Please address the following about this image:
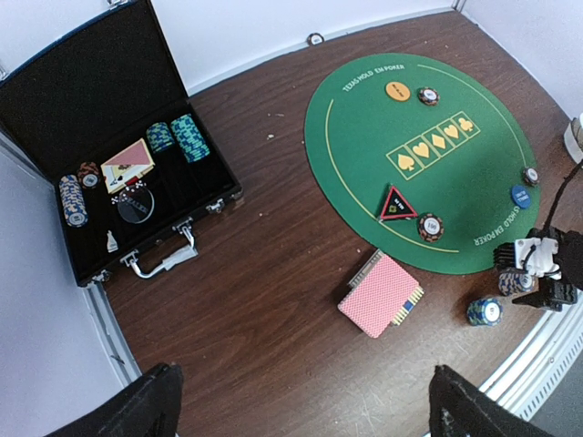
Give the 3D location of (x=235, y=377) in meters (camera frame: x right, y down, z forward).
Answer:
(-0.086, 0.202, 0.375)

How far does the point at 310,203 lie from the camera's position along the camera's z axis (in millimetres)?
459

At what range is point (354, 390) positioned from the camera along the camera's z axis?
14.68 inches

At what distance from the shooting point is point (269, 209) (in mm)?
454

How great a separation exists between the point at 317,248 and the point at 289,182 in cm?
11.2

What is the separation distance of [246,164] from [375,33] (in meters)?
0.47

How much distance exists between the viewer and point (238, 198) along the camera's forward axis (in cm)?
45.9

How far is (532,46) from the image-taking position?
59.7 cm

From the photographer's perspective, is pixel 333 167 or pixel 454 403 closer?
pixel 454 403

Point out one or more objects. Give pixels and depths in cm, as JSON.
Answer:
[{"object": "pink-backed cards", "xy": [381, 294], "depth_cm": 38.1}, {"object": "black case", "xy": [109, 118], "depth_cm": 41.9}, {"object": "single chip", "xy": [430, 226], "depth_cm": 43.9}, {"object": "orange button", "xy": [397, 89], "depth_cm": 54.0}, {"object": "triangle marker", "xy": [397, 204], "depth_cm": 44.9}]

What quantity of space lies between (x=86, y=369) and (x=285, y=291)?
324mm

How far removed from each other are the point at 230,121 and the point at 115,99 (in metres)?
0.20

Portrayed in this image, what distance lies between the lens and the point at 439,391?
0.08 m

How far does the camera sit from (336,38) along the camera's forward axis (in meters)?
0.60

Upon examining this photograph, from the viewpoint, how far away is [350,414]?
0.36 metres

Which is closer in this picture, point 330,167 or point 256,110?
point 330,167

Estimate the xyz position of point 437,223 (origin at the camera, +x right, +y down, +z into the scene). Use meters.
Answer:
(0.213, -0.007, 0.440)

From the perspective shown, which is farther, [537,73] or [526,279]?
[537,73]
